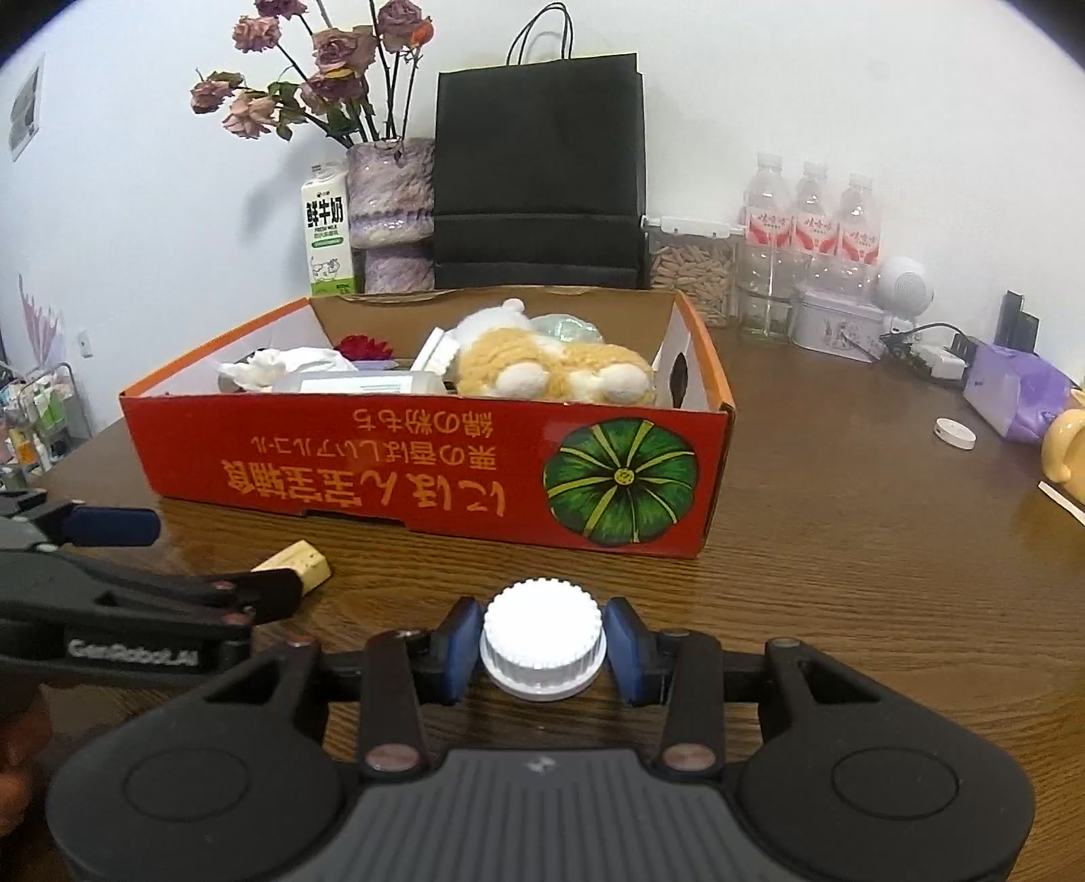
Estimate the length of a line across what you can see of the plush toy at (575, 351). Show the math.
Physical size ≈ 9.4 cm
Endpoints: (459, 345), (639, 355)
Apparent size = √((639 − 459)² + (355 − 345)²) = 180 px
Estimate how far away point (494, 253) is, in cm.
56.8
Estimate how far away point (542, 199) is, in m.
0.518
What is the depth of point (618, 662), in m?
0.115
